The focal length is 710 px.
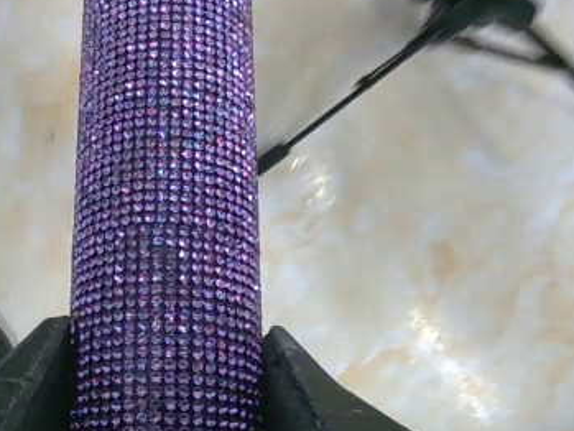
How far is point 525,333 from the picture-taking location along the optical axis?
1.256 ft

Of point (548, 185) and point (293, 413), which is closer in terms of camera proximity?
point (293, 413)

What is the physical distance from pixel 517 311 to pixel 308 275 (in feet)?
0.36

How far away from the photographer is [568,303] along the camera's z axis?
0.39 metres

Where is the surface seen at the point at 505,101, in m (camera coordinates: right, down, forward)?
(0.108, -0.057, 0.387)

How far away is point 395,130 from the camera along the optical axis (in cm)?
37.2

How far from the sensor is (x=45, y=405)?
0.302 ft

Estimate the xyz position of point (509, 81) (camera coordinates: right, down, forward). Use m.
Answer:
(0.110, -0.067, 0.388)

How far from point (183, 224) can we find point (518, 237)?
29.3 centimetres

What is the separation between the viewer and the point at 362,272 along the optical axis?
1.195 ft

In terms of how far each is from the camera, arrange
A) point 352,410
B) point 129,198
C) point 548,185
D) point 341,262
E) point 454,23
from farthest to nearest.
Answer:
point 548,185 > point 341,262 > point 454,23 > point 129,198 > point 352,410

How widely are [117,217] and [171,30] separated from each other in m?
0.04

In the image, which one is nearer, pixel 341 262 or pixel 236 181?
pixel 236 181

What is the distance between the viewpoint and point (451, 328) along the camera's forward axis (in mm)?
374

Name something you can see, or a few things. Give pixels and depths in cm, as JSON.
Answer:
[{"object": "glittery purple microphone", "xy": [168, 268], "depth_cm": 12.1}]

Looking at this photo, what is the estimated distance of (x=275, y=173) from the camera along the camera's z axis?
356 millimetres

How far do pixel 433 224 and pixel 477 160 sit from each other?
0.04m

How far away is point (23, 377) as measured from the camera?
98mm
